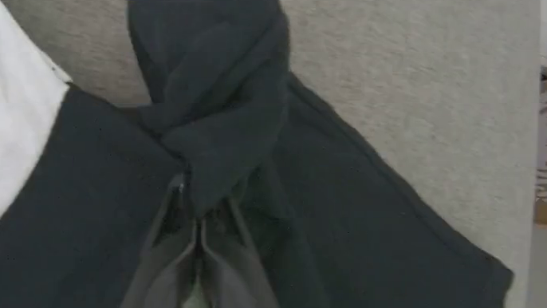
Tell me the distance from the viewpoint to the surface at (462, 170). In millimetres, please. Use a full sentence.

The surface at (462, 170) lies at roughly 240 mm from the camera.

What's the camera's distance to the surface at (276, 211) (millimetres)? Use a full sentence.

By my estimate, the surface at (276, 211) is 163 mm from the camera.

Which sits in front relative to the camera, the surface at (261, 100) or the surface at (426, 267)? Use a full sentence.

Measured from the camera, the closer of the surface at (261, 100) and the surface at (426, 267) is the surface at (261, 100).

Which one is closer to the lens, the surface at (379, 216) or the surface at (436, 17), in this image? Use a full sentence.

For the surface at (379, 216) versus the surface at (436, 17), closer to the camera is the surface at (379, 216).

